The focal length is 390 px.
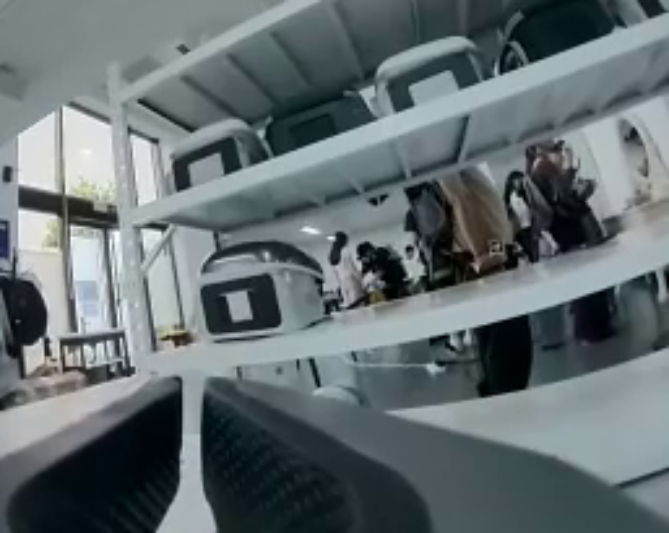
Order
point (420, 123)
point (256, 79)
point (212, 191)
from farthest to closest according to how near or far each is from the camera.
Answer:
point (256, 79) → point (212, 191) → point (420, 123)

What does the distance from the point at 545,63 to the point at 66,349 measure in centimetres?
387.9

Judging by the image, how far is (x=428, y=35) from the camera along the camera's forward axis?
124.4 cm

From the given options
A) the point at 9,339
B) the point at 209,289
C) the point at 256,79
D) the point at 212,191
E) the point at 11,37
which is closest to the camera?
the point at 212,191

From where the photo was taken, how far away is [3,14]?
1.243 m

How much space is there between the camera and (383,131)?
0.847m

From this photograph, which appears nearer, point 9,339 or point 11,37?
point 11,37

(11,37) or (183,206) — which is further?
(11,37)

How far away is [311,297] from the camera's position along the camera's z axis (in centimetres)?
107.7

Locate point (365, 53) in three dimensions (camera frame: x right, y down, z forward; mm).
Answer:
(141, -711, 1249)

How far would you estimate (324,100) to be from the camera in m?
1.008

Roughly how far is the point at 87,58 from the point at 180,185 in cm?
141.5

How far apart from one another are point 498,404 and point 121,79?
154.5 cm

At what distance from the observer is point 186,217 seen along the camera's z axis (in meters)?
1.139

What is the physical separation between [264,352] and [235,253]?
0.293 meters

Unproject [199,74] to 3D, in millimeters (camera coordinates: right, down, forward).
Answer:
(-396, -595, 1065)

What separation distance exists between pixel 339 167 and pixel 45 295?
3681 mm

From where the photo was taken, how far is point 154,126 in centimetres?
489.8

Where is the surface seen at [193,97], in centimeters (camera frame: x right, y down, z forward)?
(-45.1, -56.5, 117.1)

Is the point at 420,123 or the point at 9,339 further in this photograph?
the point at 9,339

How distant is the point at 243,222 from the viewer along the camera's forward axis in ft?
4.615

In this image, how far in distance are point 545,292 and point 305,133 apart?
2.185ft

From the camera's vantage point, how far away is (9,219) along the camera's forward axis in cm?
292.1
